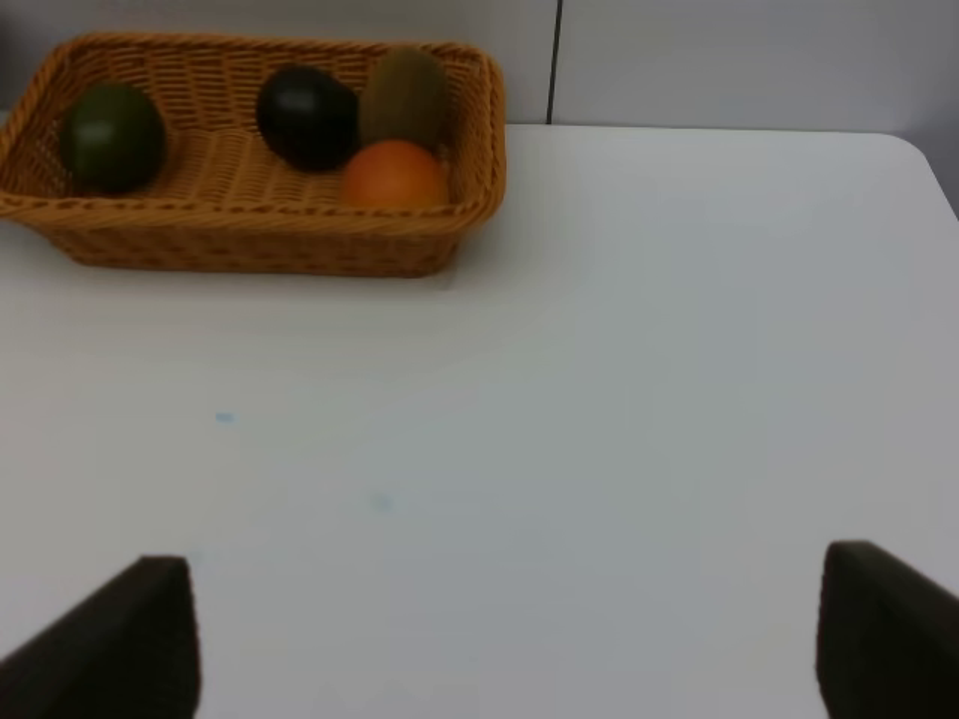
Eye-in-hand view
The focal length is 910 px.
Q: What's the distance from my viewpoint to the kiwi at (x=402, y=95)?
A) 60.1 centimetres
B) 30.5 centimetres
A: A
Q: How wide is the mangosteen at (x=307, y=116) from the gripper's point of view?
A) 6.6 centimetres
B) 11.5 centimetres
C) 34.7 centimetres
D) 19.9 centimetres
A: A
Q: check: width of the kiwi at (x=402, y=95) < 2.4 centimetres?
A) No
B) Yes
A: A
